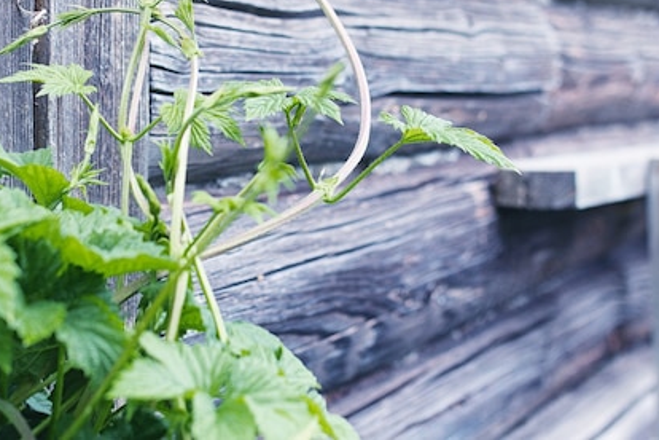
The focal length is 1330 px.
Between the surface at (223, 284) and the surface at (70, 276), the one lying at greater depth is the surface at (223, 284).
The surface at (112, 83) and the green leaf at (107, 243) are 9.9 in apart.
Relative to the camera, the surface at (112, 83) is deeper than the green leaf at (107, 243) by 8.7 in.
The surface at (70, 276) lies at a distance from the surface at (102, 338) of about 1.9 in.
